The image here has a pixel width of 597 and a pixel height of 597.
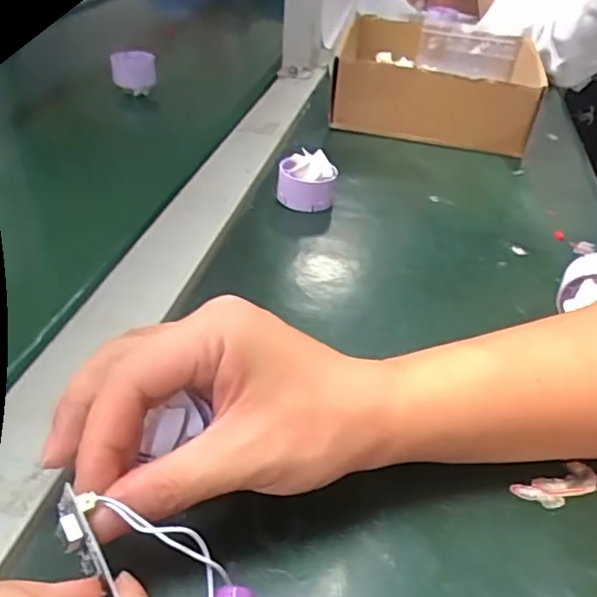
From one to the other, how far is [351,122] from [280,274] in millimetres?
251

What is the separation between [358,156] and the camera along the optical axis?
576mm

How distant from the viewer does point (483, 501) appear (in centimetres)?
27.5

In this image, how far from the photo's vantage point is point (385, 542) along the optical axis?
255mm

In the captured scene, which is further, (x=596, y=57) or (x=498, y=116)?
(x=596, y=57)

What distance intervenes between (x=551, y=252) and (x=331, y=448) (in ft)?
0.969

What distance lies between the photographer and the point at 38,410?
28.7cm

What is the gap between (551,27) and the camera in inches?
28.38

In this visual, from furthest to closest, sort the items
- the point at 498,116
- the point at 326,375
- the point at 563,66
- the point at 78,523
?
the point at 563,66
the point at 498,116
the point at 326,375
the point at 78,523

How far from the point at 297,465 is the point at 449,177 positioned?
1.258 ft

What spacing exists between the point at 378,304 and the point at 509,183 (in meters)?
0.230

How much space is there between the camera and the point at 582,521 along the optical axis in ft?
0.893

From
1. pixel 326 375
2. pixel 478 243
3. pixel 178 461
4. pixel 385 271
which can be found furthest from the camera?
pixel 478 243

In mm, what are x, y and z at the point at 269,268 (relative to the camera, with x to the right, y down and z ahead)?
(-19, -21, 413)

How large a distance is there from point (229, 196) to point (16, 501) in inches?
11.07

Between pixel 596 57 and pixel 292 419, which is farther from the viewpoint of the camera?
pixel 596 57

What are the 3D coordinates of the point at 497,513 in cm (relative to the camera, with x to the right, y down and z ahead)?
(8.9, 9.6, 27.1)

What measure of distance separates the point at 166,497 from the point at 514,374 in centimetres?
15.5

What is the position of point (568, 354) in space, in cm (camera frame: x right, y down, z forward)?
(12.0, 2.5, 27.1)

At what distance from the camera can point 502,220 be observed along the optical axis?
0.491 m

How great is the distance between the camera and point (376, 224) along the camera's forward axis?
1.528 ft

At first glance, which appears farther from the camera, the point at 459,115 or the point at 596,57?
the point at 596,57

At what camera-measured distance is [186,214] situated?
17.12 inches
